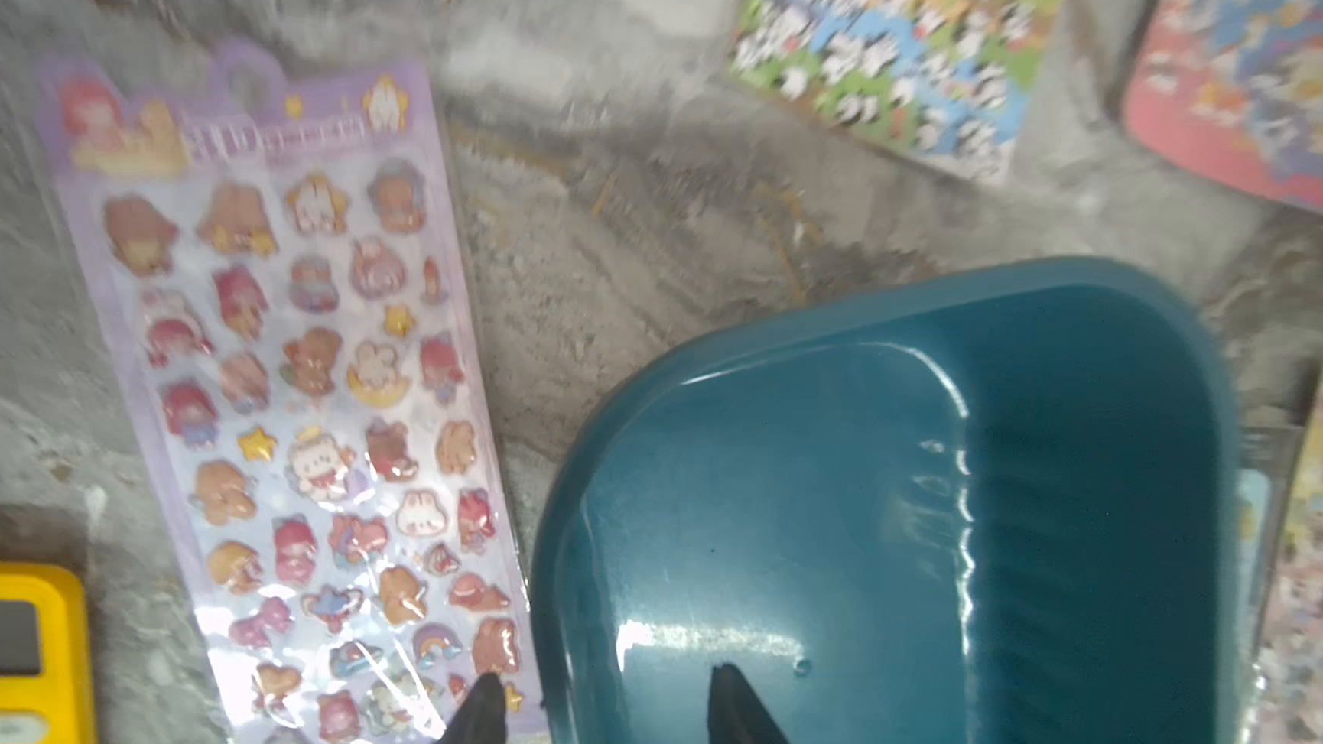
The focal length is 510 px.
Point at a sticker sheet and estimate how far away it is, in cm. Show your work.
Position in the image: (261, 225)
Edges: (138, 433), (476, 350)
Span in pixels = √((476 - 138)² + (433 - 350)²) = 348 px
Actual span ≈ 9.5 cm
Depth = focal length × actual span / span in pixels = 510 × 9.5 / 348 = 13.9 cm
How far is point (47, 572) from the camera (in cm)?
13.3
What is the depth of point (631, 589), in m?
0.168
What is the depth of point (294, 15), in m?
0.134
